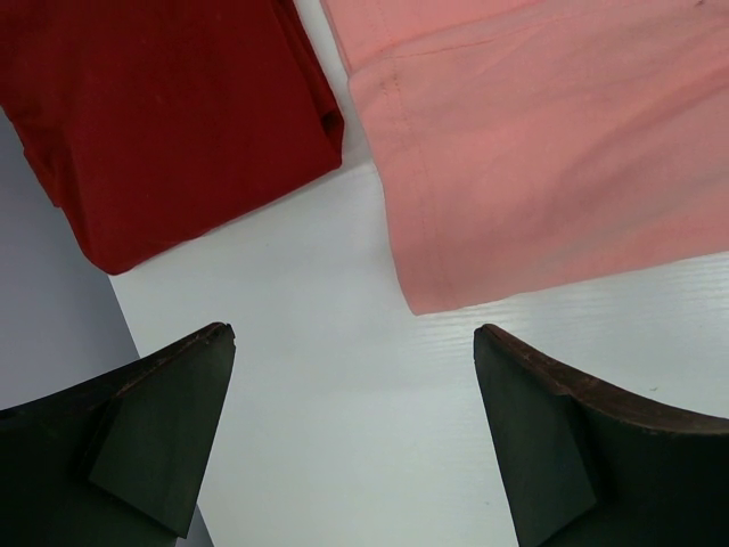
Question: Tell me the distance from the camera to pixel (247, 92). Use metres. Round it.
Answer: 0.23 metres

Question: How far does pixel (262, 72) lie from the point of view of this shot, in metres? Round it.
Answer: 0.23 metres

Question: More than 0.14 metres between the camera and pixel (318, 38)? Yes or no?
Answer: yes

Question: Checking: how far is pixel (275, 185) from my camera right now, in metres? Round it.
Answer: 0.24 metres

Question: Determine the additional camera distance of pixel (197, 527) over pixel (11, 252). Use metres. Round it.
Answer: 0.10 metres

Question: Find the distance between pixel (202, 209) and the camera. Use metres. Round it.
Answer: 0.26 metres

